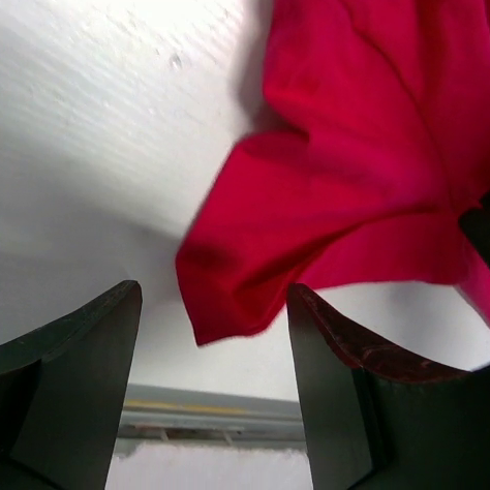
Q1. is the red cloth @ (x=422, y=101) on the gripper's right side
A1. yes

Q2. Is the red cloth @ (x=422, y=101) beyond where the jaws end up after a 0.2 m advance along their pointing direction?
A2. no

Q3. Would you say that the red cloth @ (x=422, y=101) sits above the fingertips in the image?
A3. yes

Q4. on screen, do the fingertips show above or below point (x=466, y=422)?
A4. above

